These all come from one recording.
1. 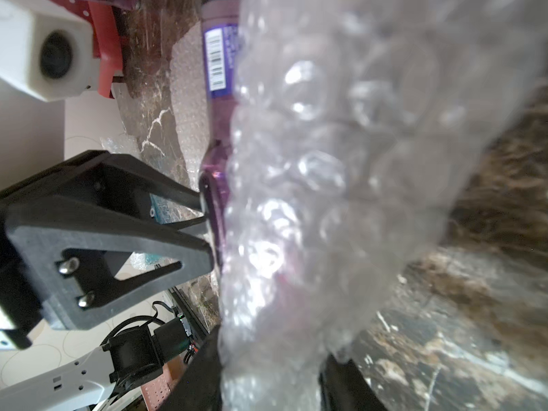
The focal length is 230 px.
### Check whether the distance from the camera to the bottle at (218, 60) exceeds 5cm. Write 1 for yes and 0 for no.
1

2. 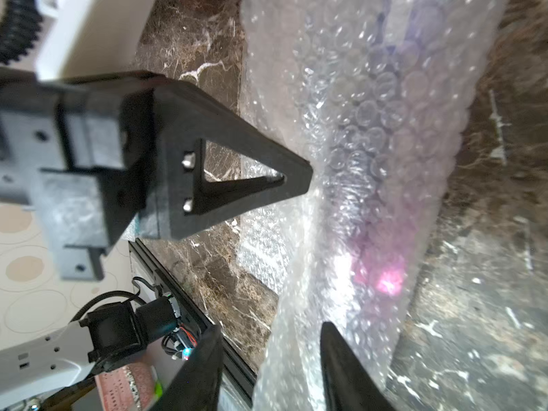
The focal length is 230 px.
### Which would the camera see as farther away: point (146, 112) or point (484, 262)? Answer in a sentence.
For point (146, 112) versus point (484, 262), the deeper object is point (484, 262).

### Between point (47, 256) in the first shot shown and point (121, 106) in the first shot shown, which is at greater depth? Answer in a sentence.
Seen from the camera, of point (47, 256) in the first shot shown and point (121, 106) in the first shot shown the further one is point (121, 106) in the first shot shown.

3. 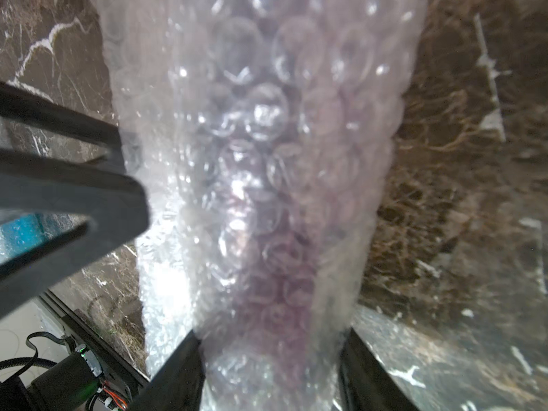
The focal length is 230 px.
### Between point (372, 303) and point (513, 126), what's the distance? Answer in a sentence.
A string stretched from point (372, 303) to point (513, 126) would measure 7.8cm.

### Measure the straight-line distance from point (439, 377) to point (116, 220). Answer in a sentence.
The real-world distance between point (439, 377) and point (116, 220) is approximately 13.8cm.

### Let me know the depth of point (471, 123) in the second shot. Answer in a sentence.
The range from the camera to point (471, 123) in the second shot is 11.9cm.

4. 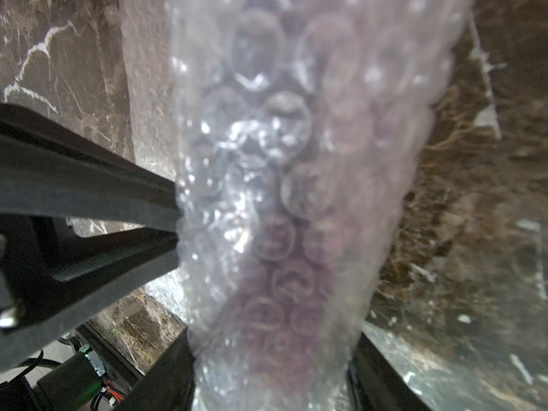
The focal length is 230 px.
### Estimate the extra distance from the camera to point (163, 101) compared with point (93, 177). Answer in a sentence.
Taking point (93, 177) as the reference, point (163, 101) is farther away by 6.2cm.

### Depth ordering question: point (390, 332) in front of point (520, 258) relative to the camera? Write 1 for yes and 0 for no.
0

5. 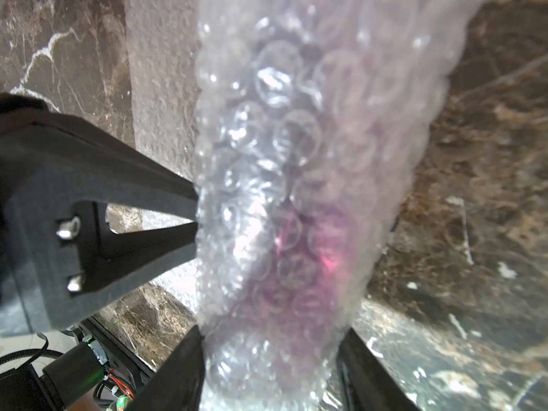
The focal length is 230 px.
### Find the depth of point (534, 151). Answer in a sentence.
Measured from the camera, point (534, 151) is 6.8cm away.

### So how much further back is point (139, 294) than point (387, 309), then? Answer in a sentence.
The front-to-back separation from point (387, 309) back to point (139, 294) is 14.0cm.

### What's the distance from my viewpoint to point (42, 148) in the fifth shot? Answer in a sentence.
From the look of it, point (42, 148) in the fifth shot is 6.3cm from the camera.

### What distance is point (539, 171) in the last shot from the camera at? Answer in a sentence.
The depth of point (539, 171) in the last shot is 6.9cm.

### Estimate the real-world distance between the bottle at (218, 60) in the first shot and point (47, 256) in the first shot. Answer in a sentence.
In the real scene, the bottle at (218, 60) in the first shot and point (47, 256) in the first shot are separated by 10.8cm, point to point.

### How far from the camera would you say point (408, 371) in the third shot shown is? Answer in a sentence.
Looking through the camera, point (408, 371) in the third shot shown is about 10.6cm away.

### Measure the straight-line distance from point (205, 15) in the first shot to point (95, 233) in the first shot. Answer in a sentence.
Point (95, 233) in the first shot lies at a distance from point (205, 15) in the first shot of about 10.0cm.

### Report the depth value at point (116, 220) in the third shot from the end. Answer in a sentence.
The range from the camera to point (116, 220) in the third shot from the end is 6.9cm.

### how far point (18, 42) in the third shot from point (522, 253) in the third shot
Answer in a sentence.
Going straight from point (18, 42) in the third shot to point (522, 253) in the third shot covers 38.2cm.

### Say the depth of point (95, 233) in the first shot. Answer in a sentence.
Looking through the camera, point (95, 233) in the first shot is about 9.8cm away.

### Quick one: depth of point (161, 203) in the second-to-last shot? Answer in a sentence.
The depth of point (161, 203) in the second-to-last shot is 8.0cm.

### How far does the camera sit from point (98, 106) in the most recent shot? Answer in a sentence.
The distance from the camera to point (98, 106) in the most recent shot is 18.2cm.

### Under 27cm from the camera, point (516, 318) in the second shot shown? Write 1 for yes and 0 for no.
1

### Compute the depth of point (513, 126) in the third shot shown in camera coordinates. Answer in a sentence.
Point (513, 126) in the third shot shown sits 6.9cm from the camera.

